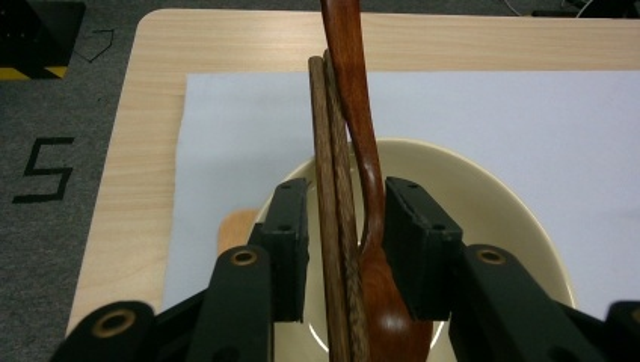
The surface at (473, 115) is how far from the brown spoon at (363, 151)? Approximately 15.2 cm.
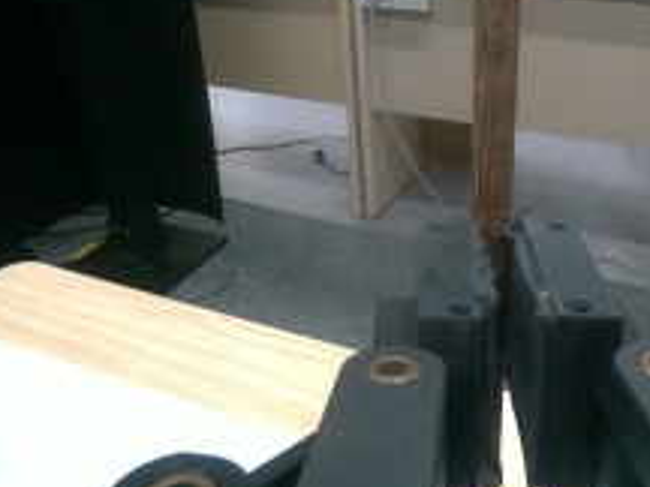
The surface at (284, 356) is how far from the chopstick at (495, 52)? Approximately 41.1 cm.
